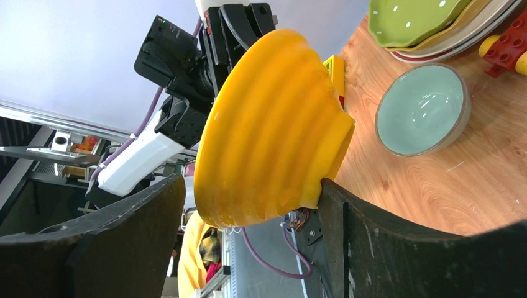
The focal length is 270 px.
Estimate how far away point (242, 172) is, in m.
0.12
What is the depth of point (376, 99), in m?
0.48
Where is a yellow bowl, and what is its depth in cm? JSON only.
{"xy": [279, 131], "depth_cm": 12.0}
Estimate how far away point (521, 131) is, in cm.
27.8
